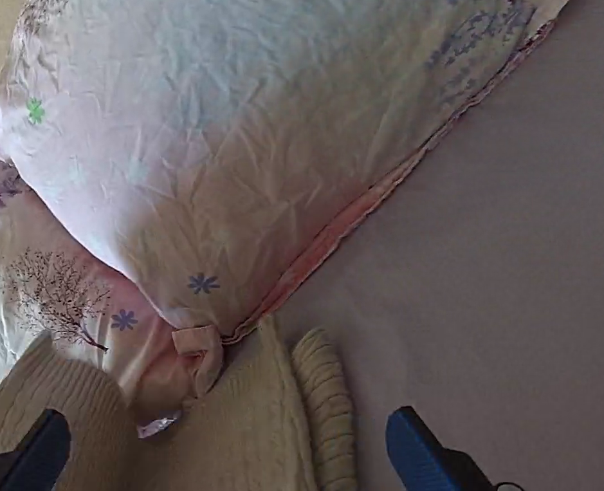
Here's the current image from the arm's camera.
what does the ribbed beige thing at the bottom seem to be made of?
It looks like knitted fabric.
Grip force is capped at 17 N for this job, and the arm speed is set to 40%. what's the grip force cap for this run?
The grip force cap is 17 N.
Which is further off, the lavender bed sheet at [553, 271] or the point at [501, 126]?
the point at [501, 126]
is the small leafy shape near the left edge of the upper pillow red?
No, it's green.
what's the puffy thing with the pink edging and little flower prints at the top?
It's a pillow in a printed pillowcase.
